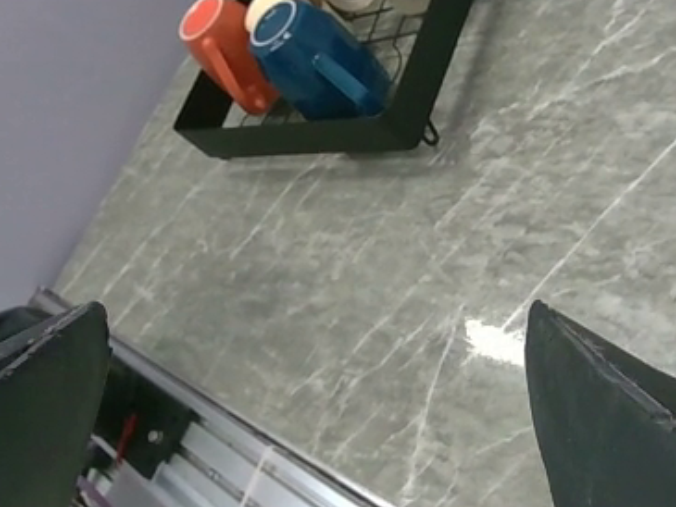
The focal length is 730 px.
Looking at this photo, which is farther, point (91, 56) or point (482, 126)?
point (91, 56)

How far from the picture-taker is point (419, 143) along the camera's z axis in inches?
23.33

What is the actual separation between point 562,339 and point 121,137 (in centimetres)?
90.4

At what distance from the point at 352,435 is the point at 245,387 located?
12.9 centimetres

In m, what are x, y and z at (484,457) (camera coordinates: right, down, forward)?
(0.092, 0.129, 0.462)

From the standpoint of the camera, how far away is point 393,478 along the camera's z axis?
0.49 m

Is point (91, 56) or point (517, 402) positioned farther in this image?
point (91, 56)

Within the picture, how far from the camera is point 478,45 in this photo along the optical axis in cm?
63.2

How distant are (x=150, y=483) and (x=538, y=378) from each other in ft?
1.85

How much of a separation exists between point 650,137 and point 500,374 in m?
0.19

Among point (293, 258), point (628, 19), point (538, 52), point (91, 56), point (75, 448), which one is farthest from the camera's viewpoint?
point (91, 56)

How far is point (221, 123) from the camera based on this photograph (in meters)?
0.78

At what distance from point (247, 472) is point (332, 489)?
8.8 centimetres

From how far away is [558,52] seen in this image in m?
0.57

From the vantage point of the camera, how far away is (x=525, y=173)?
0.54 m

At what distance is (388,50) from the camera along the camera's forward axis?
0.70 meters

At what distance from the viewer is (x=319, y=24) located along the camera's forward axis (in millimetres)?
576

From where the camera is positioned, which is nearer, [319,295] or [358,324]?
[358,324]

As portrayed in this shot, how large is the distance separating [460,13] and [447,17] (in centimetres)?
2.3

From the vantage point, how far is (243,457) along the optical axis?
58.7 cm

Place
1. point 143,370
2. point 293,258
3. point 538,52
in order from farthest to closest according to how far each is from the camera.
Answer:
point 143,370 > point 293,258 > point 538,52

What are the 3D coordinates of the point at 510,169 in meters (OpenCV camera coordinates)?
(0.130, -0.064, 0.549)

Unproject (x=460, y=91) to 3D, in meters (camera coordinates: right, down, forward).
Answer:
(0.104, -0.139, 0.620)
